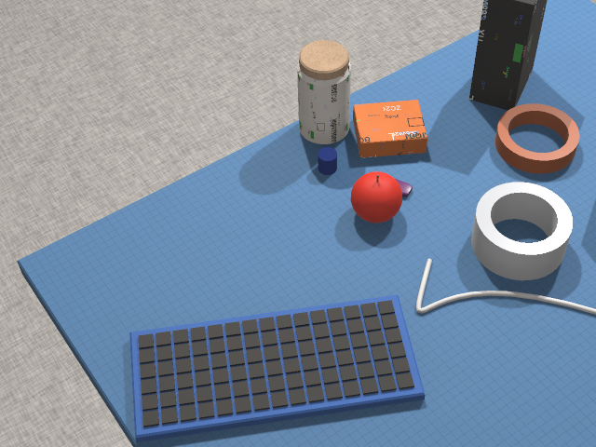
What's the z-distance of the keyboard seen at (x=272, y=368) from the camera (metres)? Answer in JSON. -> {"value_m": 1.04}
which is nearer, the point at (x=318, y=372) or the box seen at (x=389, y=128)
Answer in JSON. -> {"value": "point at (x=318, y=372)"}
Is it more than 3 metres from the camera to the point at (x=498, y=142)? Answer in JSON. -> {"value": false}
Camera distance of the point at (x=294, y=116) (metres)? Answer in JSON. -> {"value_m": 2.43}
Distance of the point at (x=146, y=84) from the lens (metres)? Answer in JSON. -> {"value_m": 2.52}
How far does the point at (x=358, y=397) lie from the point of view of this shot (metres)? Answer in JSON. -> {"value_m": 1.02}
